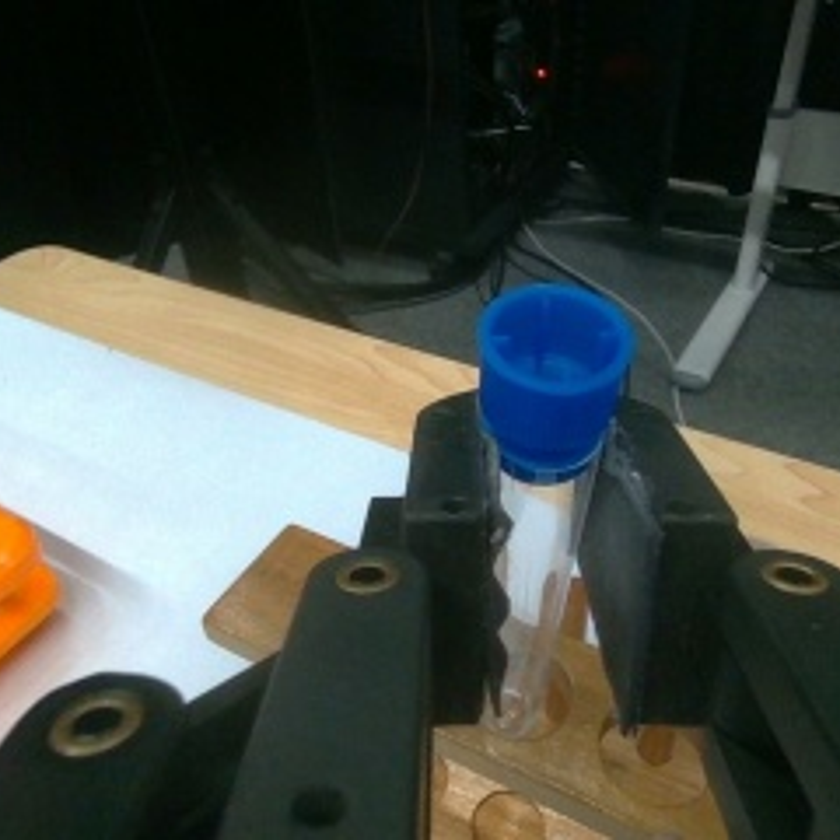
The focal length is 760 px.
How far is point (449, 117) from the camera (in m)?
1.423
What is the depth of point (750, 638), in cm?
6.4
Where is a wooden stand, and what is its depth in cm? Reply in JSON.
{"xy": [582, 782], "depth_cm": 14.7}
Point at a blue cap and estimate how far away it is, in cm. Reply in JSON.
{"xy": [551, 330], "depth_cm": 6.9}
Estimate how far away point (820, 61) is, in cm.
153.2
